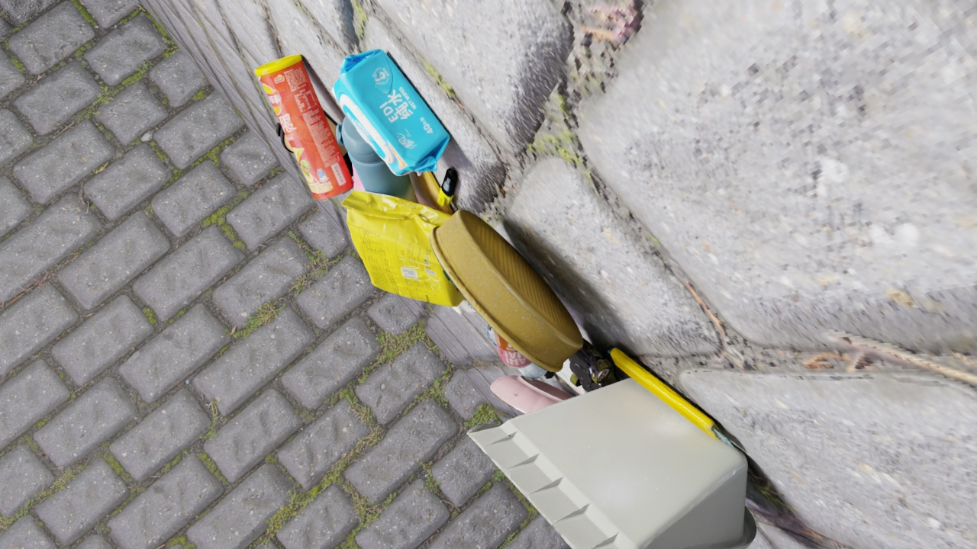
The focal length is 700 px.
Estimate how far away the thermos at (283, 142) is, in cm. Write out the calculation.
Edges: (276, 124), (353, 175)
Actual size parallel to the image plane ≈ 15.6 cm
Size in the image = √((353 − 276)² + (175 − 124)²) = 92 px
Distance = focal length × actual size / size in the image = 700 × 15.6 / 92 = 118.7 cm
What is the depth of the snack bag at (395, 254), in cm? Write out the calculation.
Edges: (346, 216), (450, 216)
Actual size parallel to the image plane ≈ 14.4 cm
Size in the image = 450 − 346 = 104 px
Distance = focal length × actual size / size in the image = 700 × 14.4 / 104 = 96.9 cm
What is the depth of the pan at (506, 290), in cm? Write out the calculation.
Edges: (443, 223), (568, 358)
Actual size parallel to the image plane ≈ 21.2 cm
Size in the image = √((568 − 443)² + (358 − 223)²) = 184 px
Distance = focal length × actual size / size in the image = 700 × 21.2 / 184 = 80.7 cm
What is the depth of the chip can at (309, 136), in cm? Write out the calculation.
Edges: (277, 59), (334, 197)
Actual size parallel to the image plane ≈ 22.9 cm
Size in the image = √((334 − 277)² + (197 − 59)²) = 149 px
Distance = focal length × actual size / size in the image = 700 × 22.9 / 149 = 107.6 cm
